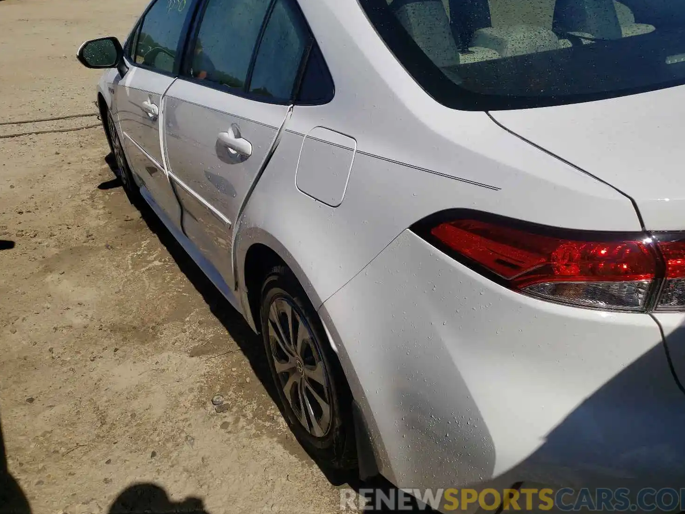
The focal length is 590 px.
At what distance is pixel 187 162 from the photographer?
8.46ft

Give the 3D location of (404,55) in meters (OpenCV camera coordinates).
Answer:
(0.17, -0.55, 1.61)

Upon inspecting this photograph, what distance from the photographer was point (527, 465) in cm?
127

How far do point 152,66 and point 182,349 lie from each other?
5.00ft

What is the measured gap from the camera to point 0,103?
8.46 metres

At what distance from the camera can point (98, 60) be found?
145 inches

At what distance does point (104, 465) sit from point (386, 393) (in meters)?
1.42

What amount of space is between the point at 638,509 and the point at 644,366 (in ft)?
1.14

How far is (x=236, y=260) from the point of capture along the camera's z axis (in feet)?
7.43

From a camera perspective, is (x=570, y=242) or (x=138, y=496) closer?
(x=570, y=242)

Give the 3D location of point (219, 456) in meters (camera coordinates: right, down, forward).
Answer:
(-0.48, 0.78, 2.35)

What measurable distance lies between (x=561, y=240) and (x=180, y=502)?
1.69m

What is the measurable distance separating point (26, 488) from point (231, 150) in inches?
58.9

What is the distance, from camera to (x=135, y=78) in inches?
132

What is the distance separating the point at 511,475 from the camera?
1292mm

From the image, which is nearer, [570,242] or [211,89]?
[570,242]

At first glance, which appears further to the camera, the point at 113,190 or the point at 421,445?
the point at 113,190

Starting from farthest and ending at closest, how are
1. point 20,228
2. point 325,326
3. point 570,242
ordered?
point 20,228, point 325,326, point 570,242

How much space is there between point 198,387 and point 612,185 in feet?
6.90

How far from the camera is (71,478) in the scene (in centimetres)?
230

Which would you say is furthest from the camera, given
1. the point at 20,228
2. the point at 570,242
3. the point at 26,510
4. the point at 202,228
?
the point at 20,228

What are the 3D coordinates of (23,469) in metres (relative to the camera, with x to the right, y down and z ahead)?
(-1.25, 0.84, 2.35)

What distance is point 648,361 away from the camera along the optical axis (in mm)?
1198
